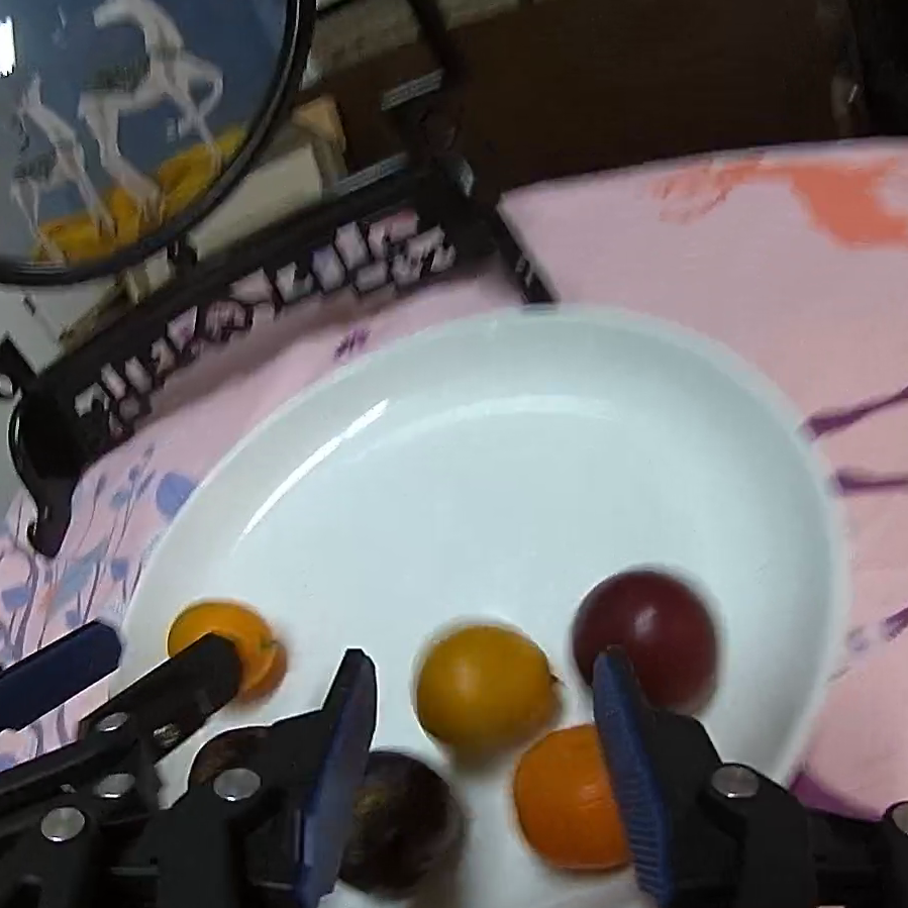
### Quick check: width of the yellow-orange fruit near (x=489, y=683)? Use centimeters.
3.7cm

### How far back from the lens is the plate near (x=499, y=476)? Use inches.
9.6in

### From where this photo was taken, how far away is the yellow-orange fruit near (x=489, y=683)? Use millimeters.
148mm

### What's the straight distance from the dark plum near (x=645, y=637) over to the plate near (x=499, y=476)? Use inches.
4.6in

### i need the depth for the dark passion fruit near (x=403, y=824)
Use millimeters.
139mm

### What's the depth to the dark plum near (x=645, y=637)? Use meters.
0.142m

